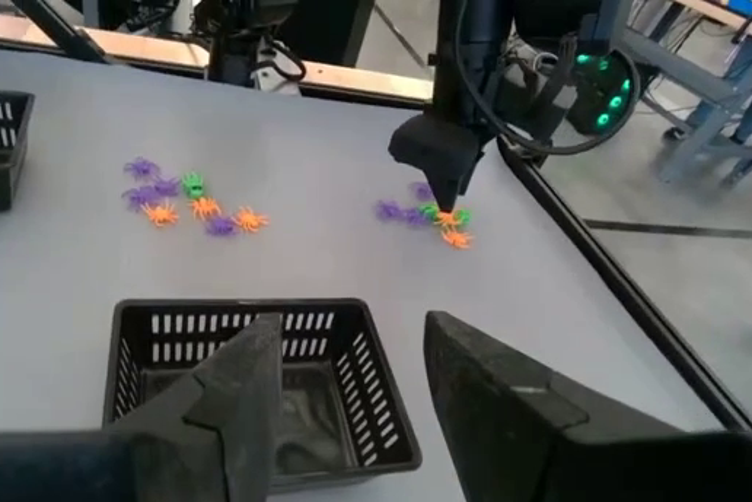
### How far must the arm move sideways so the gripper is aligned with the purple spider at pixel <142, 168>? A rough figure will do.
left by 16 cm

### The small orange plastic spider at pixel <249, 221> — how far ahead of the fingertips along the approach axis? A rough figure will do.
29 cm

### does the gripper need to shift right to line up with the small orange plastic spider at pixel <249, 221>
no

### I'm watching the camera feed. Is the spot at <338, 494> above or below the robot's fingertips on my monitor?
below

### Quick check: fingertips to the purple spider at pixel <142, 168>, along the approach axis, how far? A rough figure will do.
33 cm

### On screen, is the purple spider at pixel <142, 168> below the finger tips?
no

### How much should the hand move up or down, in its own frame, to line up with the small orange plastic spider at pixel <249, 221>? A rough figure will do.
down by 5 cm

